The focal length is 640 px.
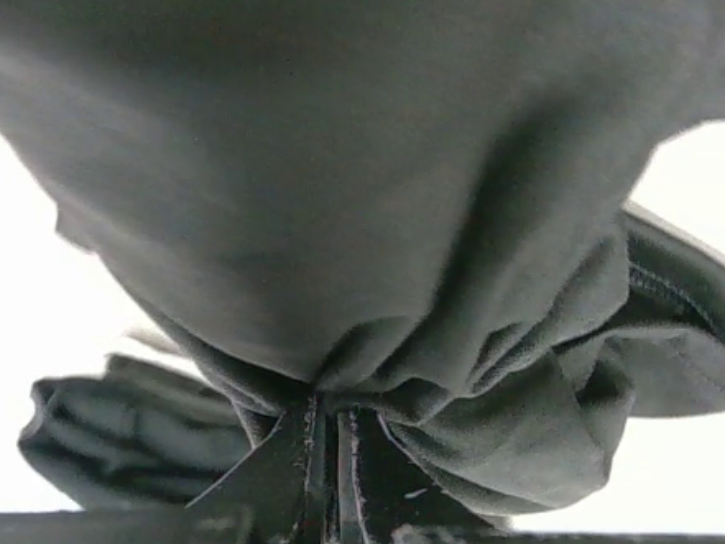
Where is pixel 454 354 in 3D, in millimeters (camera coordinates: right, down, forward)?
(21, 19, 149)

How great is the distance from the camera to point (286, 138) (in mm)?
125

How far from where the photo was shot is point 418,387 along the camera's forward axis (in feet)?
0.50

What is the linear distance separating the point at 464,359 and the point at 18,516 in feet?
0.41

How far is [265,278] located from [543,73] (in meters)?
0.07

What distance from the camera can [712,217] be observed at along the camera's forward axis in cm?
15.8

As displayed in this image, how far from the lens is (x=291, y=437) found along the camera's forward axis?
0.11 meters

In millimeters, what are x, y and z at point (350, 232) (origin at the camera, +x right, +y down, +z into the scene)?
(-3, -8, 137)

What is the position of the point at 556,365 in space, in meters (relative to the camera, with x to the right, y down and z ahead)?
(0.048, 0.024, 0.161)

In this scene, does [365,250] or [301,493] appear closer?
[301,493]

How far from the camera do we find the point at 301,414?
0.12 m

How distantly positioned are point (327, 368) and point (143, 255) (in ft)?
0.16

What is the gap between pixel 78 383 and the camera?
0.29 m

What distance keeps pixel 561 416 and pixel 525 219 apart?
5.3cm

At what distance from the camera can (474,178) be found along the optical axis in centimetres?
13.9

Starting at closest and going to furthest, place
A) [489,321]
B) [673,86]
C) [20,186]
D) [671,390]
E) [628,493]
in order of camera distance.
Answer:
1. [673,86]
2. [489,321]
3. [671,390]
4. [628,493]
5. [20,186]

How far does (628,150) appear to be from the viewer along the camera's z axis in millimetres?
137

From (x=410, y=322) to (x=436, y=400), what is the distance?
0.02 m

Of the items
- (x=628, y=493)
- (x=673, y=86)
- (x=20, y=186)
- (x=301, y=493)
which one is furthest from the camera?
(x=20, y=186)

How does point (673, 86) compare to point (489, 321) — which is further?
point (489, 321)

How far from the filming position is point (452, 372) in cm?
14.9

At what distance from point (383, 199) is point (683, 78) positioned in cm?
6.1

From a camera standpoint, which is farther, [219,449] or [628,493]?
[219,449]
